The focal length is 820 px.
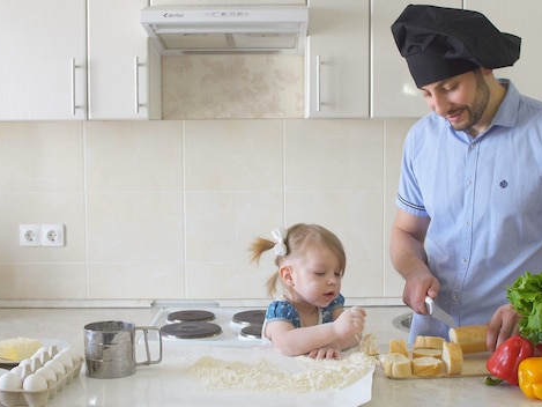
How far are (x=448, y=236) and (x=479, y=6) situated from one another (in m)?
0.95

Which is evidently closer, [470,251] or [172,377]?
[172,377]

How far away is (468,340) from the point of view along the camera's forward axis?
5.51 feet

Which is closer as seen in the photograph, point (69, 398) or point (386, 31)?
point (69, 398)

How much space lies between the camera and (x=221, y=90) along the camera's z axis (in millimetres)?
2947

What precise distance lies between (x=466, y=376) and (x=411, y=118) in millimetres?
1260

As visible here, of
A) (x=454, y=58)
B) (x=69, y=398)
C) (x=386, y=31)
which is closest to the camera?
(x=69, y=398)

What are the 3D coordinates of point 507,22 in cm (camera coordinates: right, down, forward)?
(75, -57, 260)

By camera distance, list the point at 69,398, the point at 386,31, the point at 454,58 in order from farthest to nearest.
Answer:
the point at 386,31, the point at 454,58, the point at 69,398

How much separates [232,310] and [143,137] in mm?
700

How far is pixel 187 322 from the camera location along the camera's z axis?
2.65m

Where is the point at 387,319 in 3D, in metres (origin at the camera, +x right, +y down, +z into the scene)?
(0.40, 0.39, 2.78)

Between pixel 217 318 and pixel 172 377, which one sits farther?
pixel 217 318

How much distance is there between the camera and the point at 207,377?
5.11ft

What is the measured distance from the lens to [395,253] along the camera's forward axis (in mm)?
2063

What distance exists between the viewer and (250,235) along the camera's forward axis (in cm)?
298

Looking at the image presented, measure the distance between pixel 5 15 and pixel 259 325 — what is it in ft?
4.19

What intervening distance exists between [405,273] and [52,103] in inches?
51.3

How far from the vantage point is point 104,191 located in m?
2.97

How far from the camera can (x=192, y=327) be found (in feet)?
8.44

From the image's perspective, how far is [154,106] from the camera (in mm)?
2732

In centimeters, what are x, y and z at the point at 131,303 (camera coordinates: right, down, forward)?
(-51, 37, 300)

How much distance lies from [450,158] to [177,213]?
127cm
